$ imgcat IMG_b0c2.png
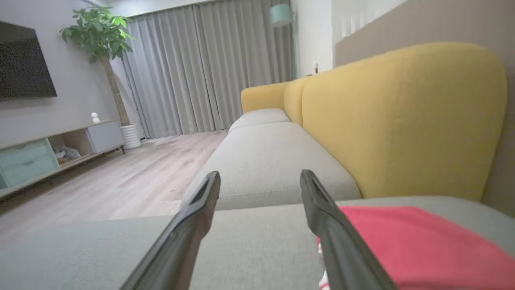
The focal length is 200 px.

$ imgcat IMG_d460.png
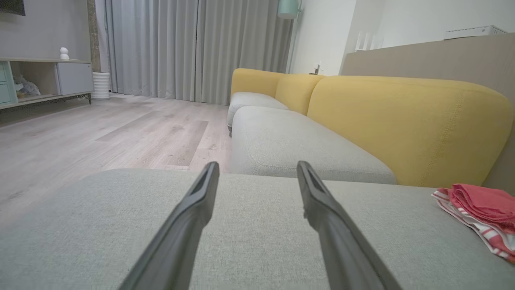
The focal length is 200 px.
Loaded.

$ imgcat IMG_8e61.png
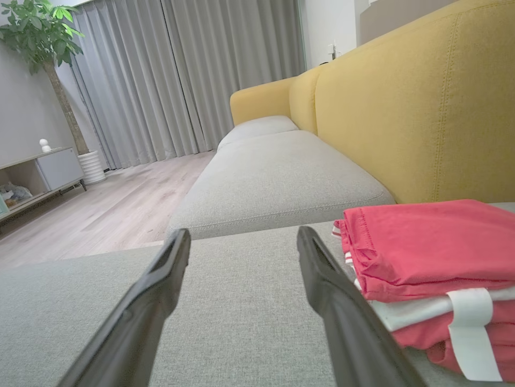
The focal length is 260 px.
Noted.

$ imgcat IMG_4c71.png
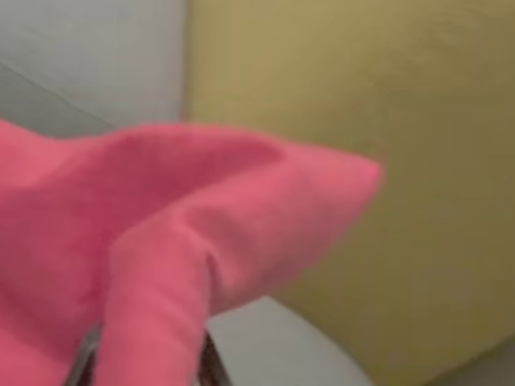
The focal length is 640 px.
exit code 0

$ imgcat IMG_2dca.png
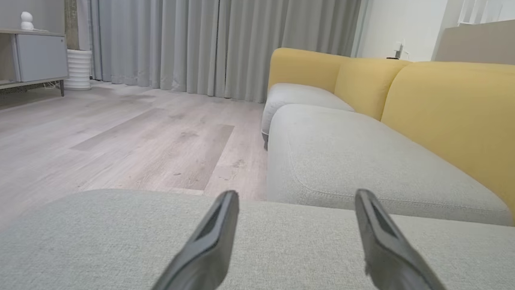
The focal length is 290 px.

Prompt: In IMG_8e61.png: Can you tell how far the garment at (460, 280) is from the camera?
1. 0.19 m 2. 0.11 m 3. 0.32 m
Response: 1. 0.19 m

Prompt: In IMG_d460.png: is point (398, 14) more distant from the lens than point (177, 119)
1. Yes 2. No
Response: 2. No

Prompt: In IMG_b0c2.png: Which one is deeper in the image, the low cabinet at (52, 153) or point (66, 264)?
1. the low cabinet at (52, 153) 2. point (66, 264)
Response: 1. the low cabinet at (52, 153)

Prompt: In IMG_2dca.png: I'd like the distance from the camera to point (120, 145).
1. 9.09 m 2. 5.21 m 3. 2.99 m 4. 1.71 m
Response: 4. 1.71 m

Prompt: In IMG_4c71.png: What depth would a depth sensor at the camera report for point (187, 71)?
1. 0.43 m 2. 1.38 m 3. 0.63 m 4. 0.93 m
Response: 3. 0.63 m

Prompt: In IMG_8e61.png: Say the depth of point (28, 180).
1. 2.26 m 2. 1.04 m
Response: 1. 2.26 m

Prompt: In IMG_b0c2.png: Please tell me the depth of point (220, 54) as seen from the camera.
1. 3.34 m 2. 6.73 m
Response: 1. 3.34 m

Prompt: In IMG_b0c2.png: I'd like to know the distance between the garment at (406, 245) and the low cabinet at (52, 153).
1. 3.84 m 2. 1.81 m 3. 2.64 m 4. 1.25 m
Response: 3. 2.64 m

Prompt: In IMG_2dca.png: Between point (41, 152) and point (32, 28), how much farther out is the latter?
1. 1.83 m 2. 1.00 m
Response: 2. 1.00 m

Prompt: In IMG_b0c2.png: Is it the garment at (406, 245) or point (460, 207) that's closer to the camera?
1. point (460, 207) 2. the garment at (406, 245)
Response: 2. the garment at (406, 245)

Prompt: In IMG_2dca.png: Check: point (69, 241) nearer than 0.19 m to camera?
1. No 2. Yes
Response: 1. No

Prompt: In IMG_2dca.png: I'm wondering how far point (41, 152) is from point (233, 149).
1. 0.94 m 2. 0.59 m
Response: 1. 0.94 m

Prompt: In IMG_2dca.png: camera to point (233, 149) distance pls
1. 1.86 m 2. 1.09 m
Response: 1. 1.86 m

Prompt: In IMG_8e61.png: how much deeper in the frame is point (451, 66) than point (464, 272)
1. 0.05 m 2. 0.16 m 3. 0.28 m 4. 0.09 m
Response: 3. 0.28 m

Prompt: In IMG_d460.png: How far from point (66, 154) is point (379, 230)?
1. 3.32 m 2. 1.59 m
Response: 2. 1.59 m

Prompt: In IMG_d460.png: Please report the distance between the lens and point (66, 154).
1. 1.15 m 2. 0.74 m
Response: 1. 1.15 m

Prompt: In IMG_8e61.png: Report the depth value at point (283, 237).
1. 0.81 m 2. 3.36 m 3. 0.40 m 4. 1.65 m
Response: 3. 0.40 m

